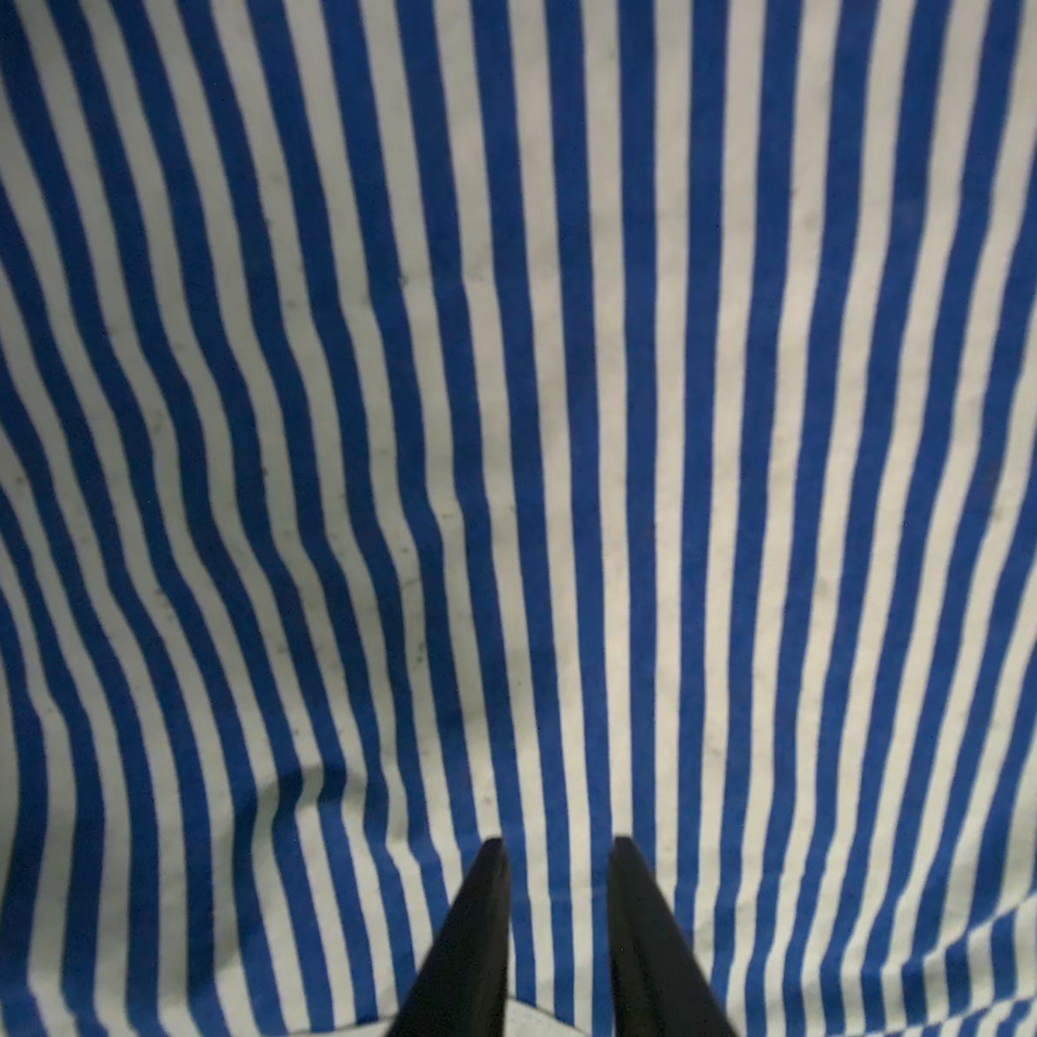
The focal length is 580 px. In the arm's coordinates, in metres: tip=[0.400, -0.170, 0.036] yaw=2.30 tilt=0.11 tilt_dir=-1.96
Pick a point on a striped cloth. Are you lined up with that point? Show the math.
Striped cloth: at (715, 426)
Where the gripper would land: (561, 720)
Gap right in the picture ≈ 0.028 m
Gap up in the picture ≈ 0.060 m
Picture right, in the arm's axes = (cos(yaw), sin(yaw)) = (cos(2.30), sin(2.30)) = (-0.666, 0.746)
Picture up, in the arm's axes = (-sin(yaw), cos(yaw)) = (-0.746, -0.666)
Move = gap right × picture right + gap up × picture up = 0.028 × (-0.666, 0.746) + 0.060 × (-0.746, -0.666) = (-0.063, -0.019) m
Goal = tip + move = (0.400, -0.170) + (-0.063, -0.019) = (0.337, -0.189) m
Length of the move = √((-0.063)² + (-0.019)²) = 0.066 m
Lined up (within 0.02 m)? 0.066 ≥ 0.02, so no
